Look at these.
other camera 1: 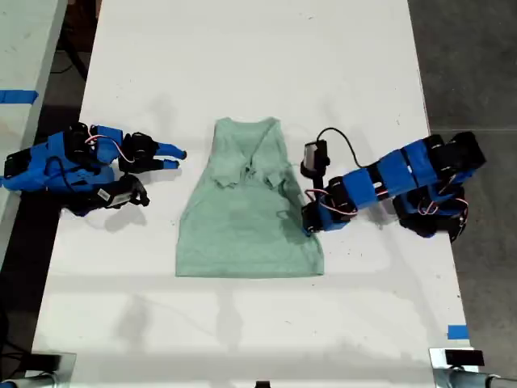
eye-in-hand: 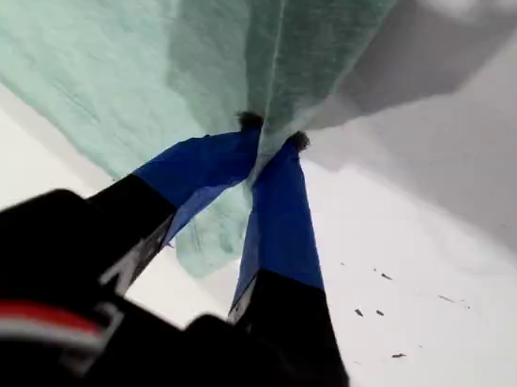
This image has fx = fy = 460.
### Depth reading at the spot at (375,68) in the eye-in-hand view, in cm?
The z-distance from the camera to the spot at (375,68) in the eye-in-hand view is 12.9cm.

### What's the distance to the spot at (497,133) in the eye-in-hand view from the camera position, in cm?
The camera's distance to the spot at (497,133) in the eye-in-hand view comes out to 12.6cm.

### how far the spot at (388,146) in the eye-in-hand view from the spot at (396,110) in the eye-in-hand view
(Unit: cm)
The distance separating the spot at (388,146) in the eye-in-hand view and the spot at (396,110) in the eye-in-hand view is roughly 1.3cm.

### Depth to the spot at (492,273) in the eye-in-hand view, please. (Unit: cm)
Seen from the camera, the spot at (492,273) in the eye-in-hand view lies at a depth of 15.6cm.

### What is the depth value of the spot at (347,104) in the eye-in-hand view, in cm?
In camera coordinates, the spot at (347,104) in the eye-in-hand view has a depth of 14.0cm.

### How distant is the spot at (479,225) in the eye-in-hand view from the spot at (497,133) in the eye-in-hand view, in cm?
The 3D distance between the spot at (497,133) in the eye-in-hand view and the spot at (479,225) in the eye-in-hand view comes to 3.4cm.

